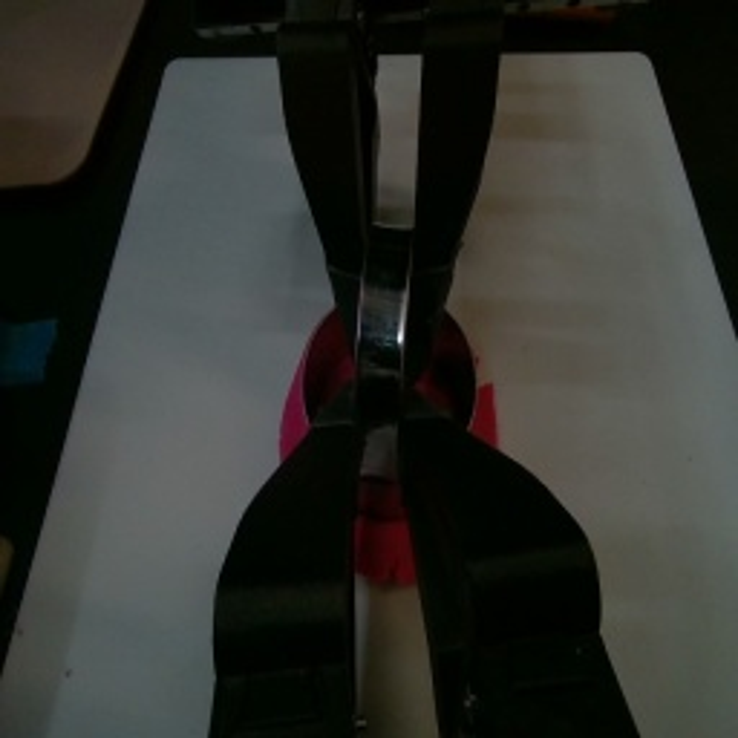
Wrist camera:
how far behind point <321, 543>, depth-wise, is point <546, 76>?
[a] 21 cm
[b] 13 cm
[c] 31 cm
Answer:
b
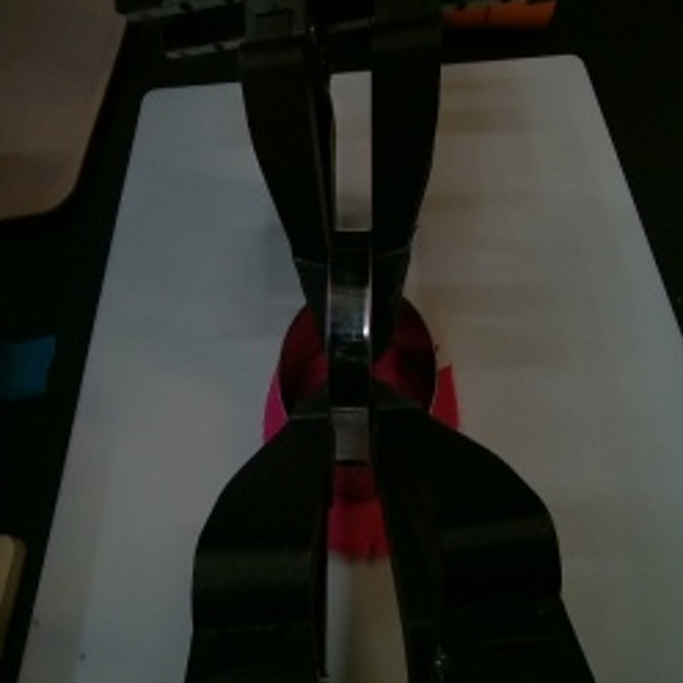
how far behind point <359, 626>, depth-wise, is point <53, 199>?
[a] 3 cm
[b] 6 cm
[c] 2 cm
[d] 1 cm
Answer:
b
